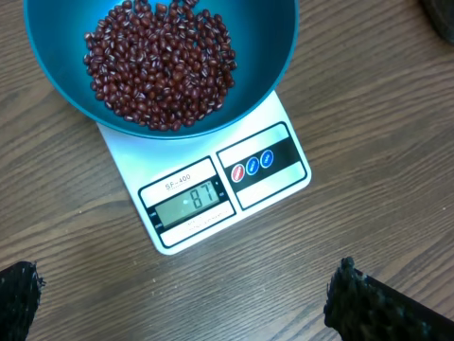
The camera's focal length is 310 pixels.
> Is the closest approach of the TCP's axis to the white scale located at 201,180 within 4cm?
nope
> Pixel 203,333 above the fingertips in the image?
nope
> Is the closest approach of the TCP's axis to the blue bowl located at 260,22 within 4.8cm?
nope
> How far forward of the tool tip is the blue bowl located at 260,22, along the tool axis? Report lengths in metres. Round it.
roughly 0.19m
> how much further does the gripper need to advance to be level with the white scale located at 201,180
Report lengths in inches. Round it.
roughly 6in
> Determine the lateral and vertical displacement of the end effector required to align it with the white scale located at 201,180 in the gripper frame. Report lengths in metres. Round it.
right: 0.01m, down: 0.05m
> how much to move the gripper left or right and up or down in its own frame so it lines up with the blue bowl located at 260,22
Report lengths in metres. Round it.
right: 0.05m, up: 0.07m
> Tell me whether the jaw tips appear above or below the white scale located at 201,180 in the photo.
below
